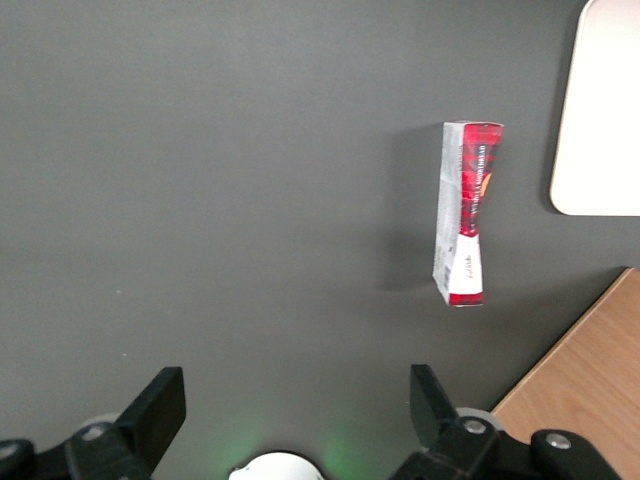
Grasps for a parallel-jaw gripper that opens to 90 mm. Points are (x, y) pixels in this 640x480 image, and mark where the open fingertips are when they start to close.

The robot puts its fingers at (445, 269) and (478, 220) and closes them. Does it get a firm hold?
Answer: No

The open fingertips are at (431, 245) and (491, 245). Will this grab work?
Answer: Yes

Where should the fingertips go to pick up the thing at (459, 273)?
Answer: [[434, 220], [490, 233]]

